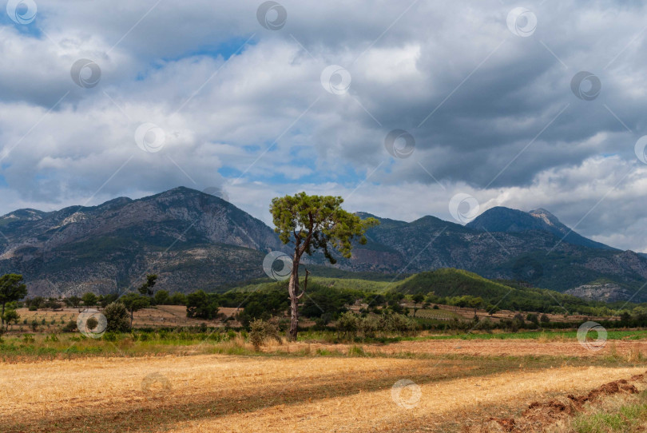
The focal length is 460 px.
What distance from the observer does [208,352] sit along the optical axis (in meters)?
28.0

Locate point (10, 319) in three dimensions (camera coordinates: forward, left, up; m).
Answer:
(59.38, 40.14, -13.28)

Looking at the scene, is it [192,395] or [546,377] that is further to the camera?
[546,377]

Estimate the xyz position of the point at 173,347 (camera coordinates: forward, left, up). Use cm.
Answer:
(2994, 969, -850)

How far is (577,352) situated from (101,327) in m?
35.0

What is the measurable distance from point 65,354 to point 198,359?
821 centimetres

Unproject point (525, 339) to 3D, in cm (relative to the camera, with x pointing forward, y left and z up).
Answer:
(4331, -1888, -1148)

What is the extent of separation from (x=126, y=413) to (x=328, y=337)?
27592 millimetres

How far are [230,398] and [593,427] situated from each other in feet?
29.7

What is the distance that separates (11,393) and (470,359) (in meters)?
21.5

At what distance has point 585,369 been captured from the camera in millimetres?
19734

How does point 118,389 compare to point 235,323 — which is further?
point 235,323

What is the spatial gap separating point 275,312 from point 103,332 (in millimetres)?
39891

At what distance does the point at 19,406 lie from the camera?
38.4 ft

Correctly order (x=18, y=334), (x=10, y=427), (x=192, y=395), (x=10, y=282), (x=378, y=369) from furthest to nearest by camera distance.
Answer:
(x=10, y=282) > (x=18, y=334) > (x=378, y=369) > (x=192, y=395) > (x=10, y=427)

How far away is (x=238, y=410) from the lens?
11.7 m

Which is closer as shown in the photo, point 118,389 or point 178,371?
point 118,389

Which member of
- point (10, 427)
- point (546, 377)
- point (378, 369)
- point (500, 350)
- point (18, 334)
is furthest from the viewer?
point (18, 334)

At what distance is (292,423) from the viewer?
1013cm

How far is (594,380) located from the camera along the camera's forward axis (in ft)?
51.4

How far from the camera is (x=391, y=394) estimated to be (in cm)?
1384

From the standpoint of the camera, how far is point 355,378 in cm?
1750

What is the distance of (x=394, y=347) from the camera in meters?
33.7
